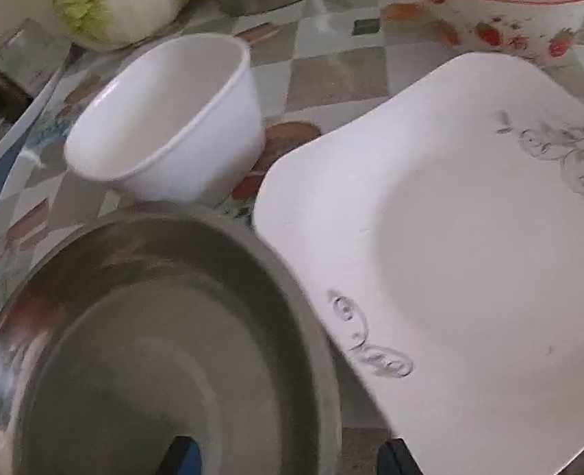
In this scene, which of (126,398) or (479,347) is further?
(126,398)

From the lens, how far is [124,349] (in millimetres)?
206

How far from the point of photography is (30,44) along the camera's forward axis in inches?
18.23

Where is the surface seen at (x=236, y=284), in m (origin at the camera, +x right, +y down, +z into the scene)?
(-0.025, 0.021, 0.186)

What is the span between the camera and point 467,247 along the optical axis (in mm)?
169

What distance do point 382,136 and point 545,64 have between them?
12.3 cm

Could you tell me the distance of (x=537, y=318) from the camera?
143mm

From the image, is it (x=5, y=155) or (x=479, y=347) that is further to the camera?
(x=5, y=155)

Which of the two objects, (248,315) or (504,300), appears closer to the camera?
(504,300)

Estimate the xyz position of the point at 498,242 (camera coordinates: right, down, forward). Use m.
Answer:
(0.088, -0.001, 0.165)

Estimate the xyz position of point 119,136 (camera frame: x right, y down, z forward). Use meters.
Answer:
(-0.110, -0.071, 0.254)

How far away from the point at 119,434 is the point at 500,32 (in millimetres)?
291

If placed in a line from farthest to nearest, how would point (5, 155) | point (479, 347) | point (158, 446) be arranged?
point (5, 155) → point (158, 446) → point (479, 347)

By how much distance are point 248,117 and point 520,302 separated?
6.18 inches

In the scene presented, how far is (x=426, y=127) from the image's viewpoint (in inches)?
7.79

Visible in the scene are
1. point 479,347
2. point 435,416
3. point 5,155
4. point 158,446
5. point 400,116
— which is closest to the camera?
point 435,416

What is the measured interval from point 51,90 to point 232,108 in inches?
15.45

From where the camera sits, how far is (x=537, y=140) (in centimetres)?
18.0

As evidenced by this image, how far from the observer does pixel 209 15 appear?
15.71 inches

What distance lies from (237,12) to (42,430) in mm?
388

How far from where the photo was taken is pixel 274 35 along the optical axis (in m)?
0.322

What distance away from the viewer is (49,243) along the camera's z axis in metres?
0.284

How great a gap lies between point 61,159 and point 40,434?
24.8 centimetres
